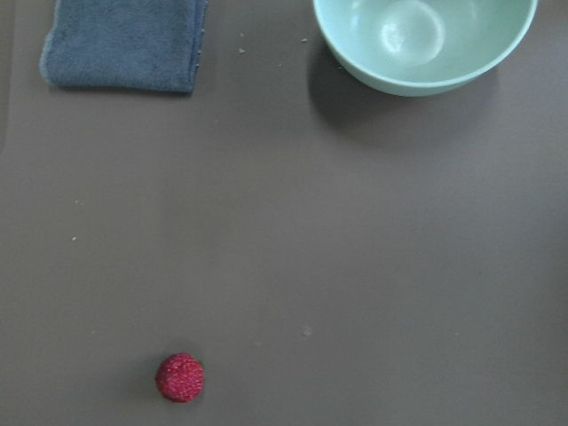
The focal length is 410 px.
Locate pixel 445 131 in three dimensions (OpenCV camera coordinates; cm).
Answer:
(11.4, -5.7, 29.4)

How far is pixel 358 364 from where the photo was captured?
0.279m

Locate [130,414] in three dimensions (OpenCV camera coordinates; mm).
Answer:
(-111, 144, 292)

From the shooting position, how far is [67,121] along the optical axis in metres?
0.331

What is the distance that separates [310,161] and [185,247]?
112 mm

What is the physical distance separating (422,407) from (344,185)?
6.23 inches

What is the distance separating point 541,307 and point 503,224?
5.9 cm

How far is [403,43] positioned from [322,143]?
0.304ft

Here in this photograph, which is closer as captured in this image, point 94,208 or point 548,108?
point 548,108

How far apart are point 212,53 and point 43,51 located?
0.447 ft

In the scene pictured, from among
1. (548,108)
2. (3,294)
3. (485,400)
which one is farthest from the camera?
(3,294)

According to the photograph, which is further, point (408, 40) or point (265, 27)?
point (265, 27)

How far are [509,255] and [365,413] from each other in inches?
5.67

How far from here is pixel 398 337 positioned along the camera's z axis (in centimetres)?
27.8

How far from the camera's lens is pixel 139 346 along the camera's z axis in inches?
11.74

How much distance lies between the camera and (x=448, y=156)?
291 mm

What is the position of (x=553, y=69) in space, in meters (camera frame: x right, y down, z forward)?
(0.190, -0.101, 0.290)

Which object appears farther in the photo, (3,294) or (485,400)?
(3,294)

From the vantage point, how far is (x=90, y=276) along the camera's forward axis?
1.018 feet

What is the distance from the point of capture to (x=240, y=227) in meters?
0.302

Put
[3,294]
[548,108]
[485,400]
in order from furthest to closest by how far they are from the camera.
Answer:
[3,294] → [548,108] → [485,400]

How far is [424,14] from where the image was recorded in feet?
0.976

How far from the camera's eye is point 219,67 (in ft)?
1.055
